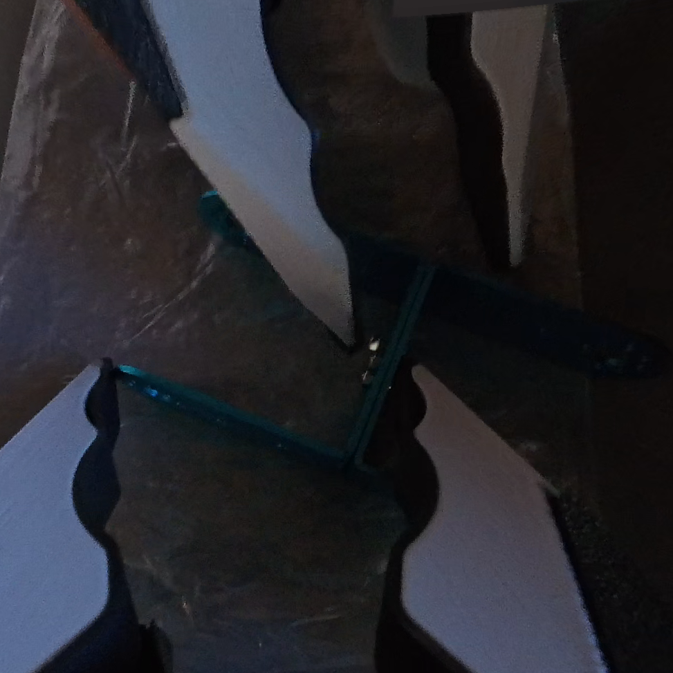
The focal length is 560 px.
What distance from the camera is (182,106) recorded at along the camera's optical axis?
109 millimetres

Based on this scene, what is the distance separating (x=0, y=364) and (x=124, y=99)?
0.096 meters

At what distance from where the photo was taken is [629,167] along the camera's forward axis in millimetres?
194

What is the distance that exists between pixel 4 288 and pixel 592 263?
0.175m

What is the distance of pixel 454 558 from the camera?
7.8 centimetres

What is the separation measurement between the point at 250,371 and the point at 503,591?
3.90 inches

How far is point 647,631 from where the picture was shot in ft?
0.230

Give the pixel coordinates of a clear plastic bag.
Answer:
[91, 198]

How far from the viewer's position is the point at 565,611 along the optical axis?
71mm

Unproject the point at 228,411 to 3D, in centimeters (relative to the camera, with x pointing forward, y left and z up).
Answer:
(13.5, 2.8, -2.0)

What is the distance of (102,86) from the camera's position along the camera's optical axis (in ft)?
0.622

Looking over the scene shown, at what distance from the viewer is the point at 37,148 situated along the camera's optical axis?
0.179 meters

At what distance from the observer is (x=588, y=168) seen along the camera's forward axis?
0.192m

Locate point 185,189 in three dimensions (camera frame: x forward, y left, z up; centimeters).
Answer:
(17.8, 4.9, 4.4)
